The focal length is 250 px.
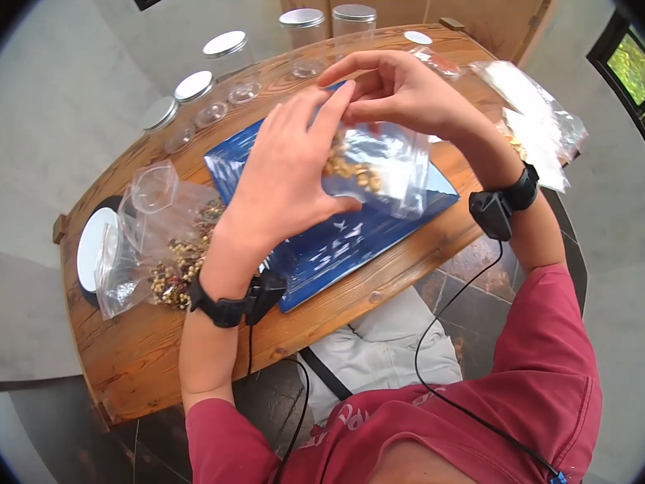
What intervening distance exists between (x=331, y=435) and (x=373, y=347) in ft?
0.736

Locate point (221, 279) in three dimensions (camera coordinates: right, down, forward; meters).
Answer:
(-0.090, 0.033, 0.208)

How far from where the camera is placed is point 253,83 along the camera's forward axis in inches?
18.22

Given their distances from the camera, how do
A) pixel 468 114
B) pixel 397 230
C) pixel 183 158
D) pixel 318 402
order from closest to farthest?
pixel 468 114, pixel 397 230, pixel 318 402, pixel 183 158

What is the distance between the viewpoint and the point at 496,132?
171 millimetres

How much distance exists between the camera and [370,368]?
40.9cm

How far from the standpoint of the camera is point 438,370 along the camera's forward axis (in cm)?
38.2

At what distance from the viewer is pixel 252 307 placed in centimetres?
25.7

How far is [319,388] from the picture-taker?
1.300 feet

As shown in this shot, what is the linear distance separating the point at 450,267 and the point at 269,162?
1.095 meters

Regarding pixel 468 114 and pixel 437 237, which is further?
pixel 437 237

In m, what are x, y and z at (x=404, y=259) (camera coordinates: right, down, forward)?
(0.118, 0.024, 0.344)

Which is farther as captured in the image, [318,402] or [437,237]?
[318,402]

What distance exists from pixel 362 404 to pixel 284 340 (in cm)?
15.0

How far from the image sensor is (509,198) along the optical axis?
0.206m

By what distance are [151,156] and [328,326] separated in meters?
0.521

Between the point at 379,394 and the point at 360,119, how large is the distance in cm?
38.2

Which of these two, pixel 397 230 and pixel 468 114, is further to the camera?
pixel 397 230

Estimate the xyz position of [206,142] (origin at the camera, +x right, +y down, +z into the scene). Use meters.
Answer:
(-0.236, -0.207, 0.442)

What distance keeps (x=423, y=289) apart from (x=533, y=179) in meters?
0.925

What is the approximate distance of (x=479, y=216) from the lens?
0.216 metres

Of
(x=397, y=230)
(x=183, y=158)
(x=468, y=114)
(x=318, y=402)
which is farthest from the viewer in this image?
(x=183, y=158)

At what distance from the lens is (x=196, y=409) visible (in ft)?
0.693
